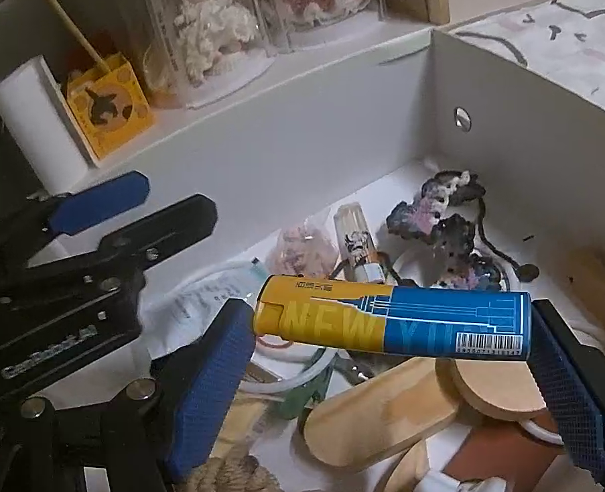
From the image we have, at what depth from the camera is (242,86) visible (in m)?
0.474

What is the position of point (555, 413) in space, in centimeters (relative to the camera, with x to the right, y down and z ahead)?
(5.7, 4.2, 7.9)

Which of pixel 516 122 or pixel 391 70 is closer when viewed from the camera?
pixel 516 122

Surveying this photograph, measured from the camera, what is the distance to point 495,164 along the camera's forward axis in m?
0.272

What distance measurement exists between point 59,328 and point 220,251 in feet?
0.683

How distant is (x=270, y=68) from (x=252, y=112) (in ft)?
0.925

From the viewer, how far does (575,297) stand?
217mm

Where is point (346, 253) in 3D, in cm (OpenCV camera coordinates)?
(2.9, 0.5, 27.7)

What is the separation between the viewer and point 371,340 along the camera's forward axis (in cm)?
10.6

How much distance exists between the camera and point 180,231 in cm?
15.7

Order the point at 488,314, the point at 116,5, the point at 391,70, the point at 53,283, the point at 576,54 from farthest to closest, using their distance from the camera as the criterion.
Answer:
the point at 116,5 → the point at 576,54 → the point at 391,70 → the point at 53,283 → the point at 488,314

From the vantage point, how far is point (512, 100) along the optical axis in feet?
0.738

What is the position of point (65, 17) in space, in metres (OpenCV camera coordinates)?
(-0.252, -0.211, 0.319)

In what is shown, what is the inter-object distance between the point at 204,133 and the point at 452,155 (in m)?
0.197

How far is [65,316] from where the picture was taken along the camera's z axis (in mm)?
104

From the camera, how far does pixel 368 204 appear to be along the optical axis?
1.040 feet

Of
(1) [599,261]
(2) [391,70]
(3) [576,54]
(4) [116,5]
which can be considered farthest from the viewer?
(4) [116,5]

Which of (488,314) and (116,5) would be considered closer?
(488,314)

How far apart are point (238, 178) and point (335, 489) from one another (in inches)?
7.94

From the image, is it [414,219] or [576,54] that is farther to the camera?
[576,54]

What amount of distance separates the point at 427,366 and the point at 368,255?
0.091 m

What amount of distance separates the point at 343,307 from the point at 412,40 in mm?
224

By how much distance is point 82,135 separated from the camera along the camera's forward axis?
1.393ft
